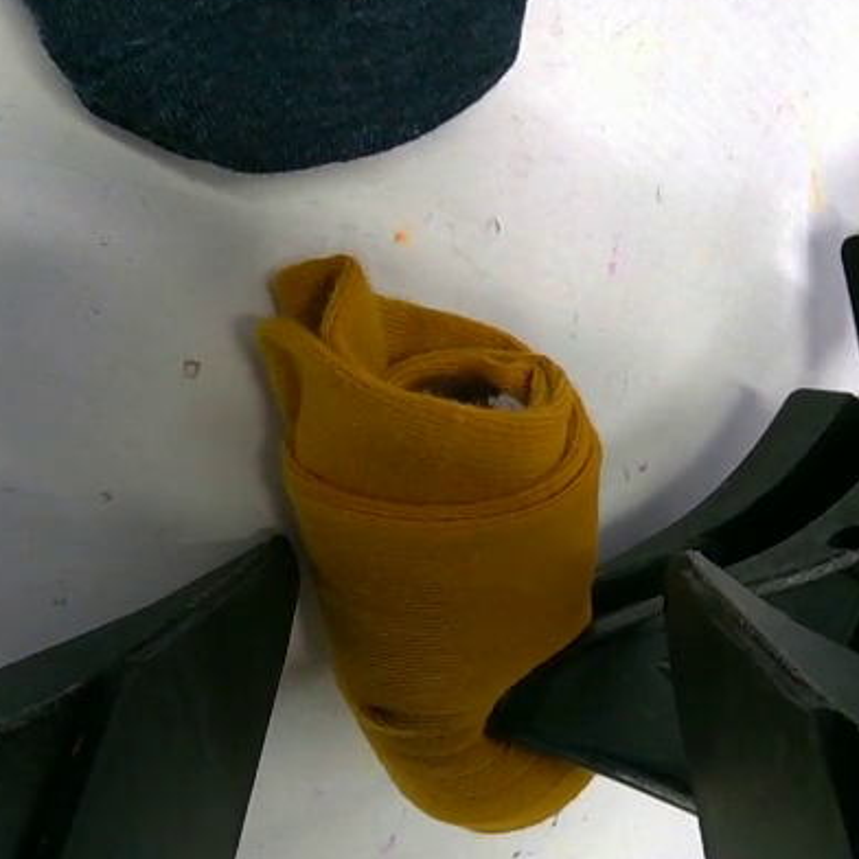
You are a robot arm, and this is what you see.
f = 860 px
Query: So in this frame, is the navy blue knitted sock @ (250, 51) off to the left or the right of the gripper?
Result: left
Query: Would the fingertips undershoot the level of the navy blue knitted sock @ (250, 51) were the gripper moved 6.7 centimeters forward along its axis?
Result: no
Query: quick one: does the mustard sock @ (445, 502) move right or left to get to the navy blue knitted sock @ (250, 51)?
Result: left
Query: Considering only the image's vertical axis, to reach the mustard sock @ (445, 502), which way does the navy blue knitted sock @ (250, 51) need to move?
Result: down
